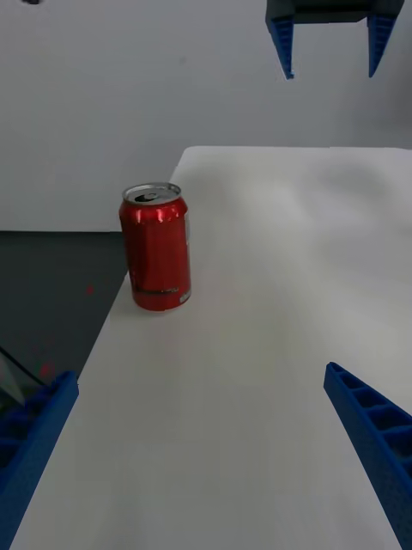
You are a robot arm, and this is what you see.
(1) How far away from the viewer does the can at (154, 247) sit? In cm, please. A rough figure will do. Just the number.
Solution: 31
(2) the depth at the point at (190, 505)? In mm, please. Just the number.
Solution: 209
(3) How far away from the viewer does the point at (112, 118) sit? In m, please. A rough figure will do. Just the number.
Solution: 1.78
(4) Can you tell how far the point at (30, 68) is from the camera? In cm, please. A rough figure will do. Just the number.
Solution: 166
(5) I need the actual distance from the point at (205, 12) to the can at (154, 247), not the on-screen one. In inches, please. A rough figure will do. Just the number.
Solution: 64
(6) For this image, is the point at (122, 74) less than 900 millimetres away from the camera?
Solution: No.
